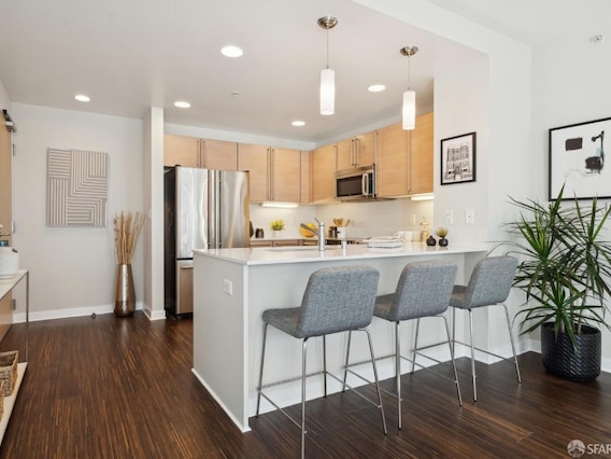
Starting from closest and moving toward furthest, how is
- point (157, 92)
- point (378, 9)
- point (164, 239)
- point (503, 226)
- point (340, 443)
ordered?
point (340, 443)
point (378, 9)
point (503, 226)
point (157, 92)
point (164, 239)

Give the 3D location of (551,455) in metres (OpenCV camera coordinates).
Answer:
(1.18, 1.09, 1.92)

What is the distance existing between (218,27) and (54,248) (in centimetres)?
341

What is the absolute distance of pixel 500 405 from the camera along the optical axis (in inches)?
95.7

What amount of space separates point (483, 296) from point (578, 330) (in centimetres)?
94

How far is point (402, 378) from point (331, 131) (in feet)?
12.9

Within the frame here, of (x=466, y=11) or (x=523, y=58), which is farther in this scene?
(x=523, y=58)

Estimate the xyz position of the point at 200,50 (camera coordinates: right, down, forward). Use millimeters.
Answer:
(-820, -1397, 3032)

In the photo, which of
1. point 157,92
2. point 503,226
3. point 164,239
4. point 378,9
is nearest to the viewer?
point 378,9

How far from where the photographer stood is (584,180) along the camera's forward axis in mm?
3076

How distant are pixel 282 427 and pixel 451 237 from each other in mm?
2144

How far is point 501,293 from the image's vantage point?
270 cm

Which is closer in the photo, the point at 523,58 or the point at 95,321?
the point at 523,58

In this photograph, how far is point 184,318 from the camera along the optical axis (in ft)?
14.9

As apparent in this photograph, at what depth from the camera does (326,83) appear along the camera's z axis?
244 cm

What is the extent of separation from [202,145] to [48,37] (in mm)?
2399

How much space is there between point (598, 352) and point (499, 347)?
0.66 meters

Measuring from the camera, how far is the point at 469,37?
2.97 m

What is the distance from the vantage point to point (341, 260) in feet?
7.90

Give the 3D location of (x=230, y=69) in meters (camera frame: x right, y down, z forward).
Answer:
(-0.66, -1.40, 3.42)

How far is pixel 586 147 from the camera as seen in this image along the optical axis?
3052mm

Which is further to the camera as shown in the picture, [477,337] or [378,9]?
[477,337]

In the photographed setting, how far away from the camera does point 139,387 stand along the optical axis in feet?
8.65
